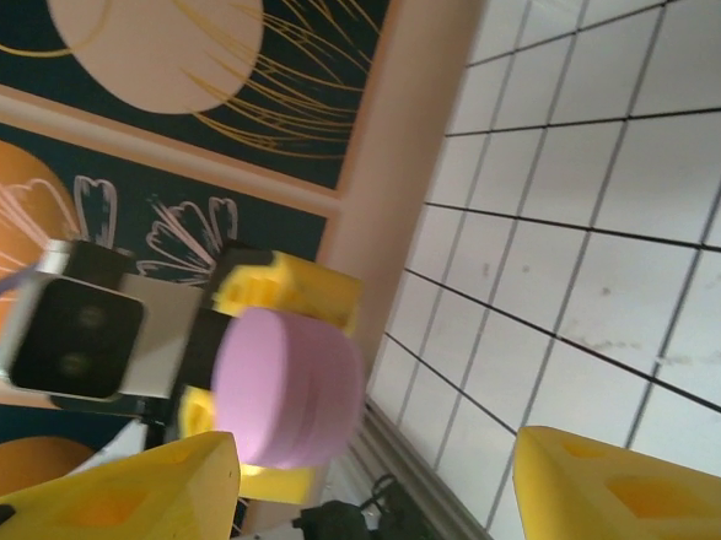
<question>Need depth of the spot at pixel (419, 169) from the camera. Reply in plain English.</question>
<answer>The distance between the lens and the spot at pixel (419, 169) is 76.2 cm.</answer>
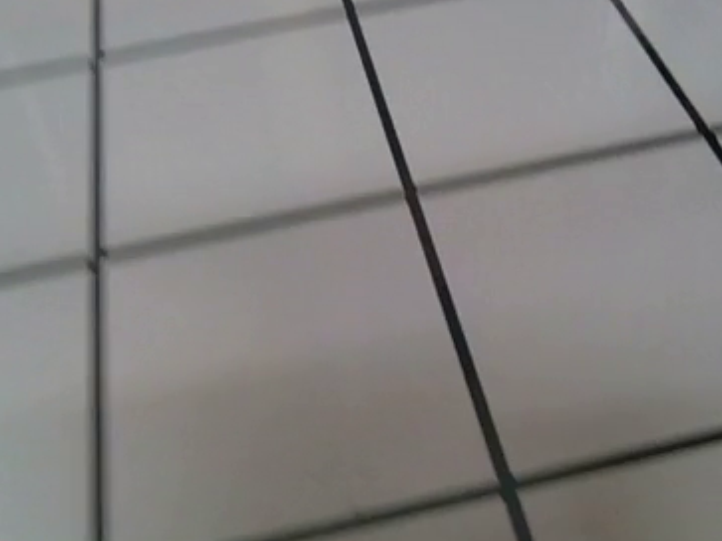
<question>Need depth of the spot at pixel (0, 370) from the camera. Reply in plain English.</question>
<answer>The distance between the lens and the spot at pixel (0, 370) is 22.2 cm.</answer>
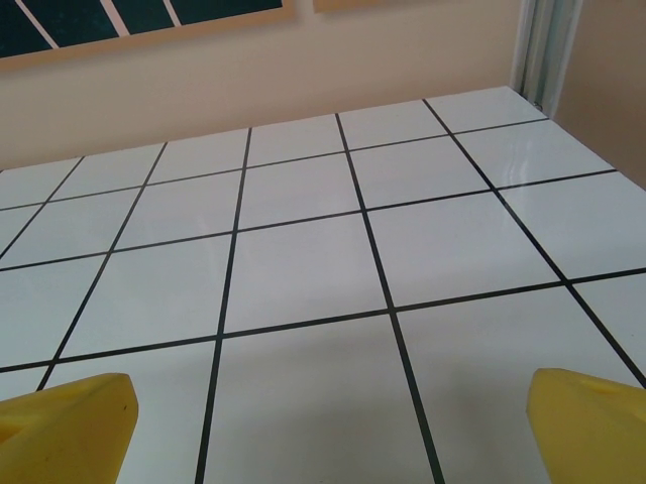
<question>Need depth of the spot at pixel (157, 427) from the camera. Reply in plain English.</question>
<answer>The distance between the lens and the spot at pixel (157, 427) is 19.2 cm.</answer>
